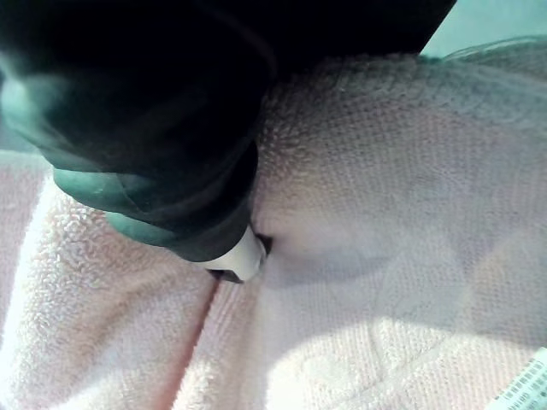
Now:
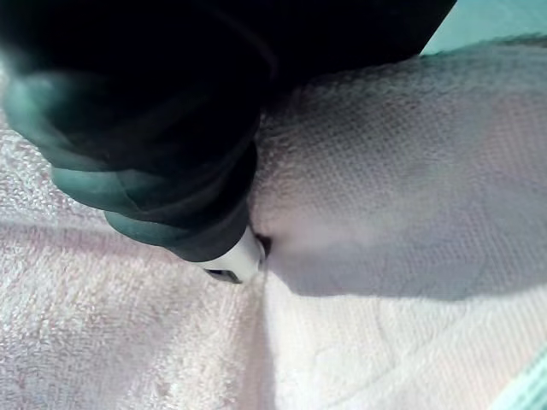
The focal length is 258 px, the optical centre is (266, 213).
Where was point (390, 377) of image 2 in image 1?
moved
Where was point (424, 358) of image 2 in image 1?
moved
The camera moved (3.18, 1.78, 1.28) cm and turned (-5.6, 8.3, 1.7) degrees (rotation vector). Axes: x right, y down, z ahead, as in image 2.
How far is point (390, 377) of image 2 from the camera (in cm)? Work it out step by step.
Match in image 1: it moved, so can't triangulate
Estimated depth ≈ 10.6 cm
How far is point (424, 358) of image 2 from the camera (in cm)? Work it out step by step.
Match in image 1: it moved, so can't triangulate
Estimated depth ≈ 10.1 cm
